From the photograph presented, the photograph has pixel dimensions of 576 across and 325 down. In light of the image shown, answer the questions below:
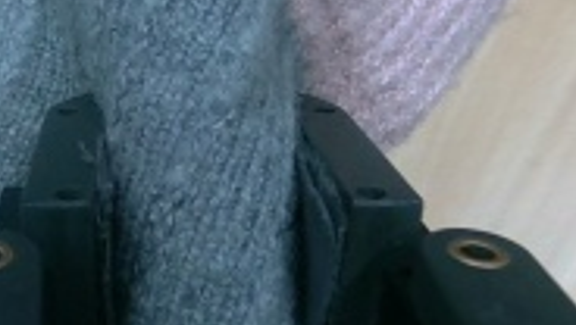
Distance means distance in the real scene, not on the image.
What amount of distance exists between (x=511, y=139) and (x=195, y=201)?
22.2 centimetres

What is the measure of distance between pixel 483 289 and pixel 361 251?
1.4cm

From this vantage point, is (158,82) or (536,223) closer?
(158,82)

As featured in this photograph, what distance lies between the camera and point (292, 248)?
0.297ft

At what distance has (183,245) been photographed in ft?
0.275

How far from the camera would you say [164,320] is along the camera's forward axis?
0.267ft

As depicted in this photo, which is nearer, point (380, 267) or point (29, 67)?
point (380, 267)

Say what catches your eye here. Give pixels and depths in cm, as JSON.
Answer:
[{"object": "knitted sock", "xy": [192, 51], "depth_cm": 9.0}]

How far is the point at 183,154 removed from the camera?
3.41 inches

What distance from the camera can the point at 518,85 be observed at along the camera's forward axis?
29.4 centimetres

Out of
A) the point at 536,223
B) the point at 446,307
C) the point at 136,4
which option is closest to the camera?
the point at 446,307

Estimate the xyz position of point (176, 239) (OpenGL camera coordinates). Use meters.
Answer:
(-0.014, -0.010, -0.084)

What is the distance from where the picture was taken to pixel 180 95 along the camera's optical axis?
8.8 centimetres

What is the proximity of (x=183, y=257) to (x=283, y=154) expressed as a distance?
2.0 centimetres

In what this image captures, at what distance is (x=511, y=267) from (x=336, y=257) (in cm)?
1.8

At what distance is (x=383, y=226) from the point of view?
0.081 metres

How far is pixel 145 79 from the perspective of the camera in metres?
0.089

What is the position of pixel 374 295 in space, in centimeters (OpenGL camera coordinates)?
(1.0, -1.6, -8.4)
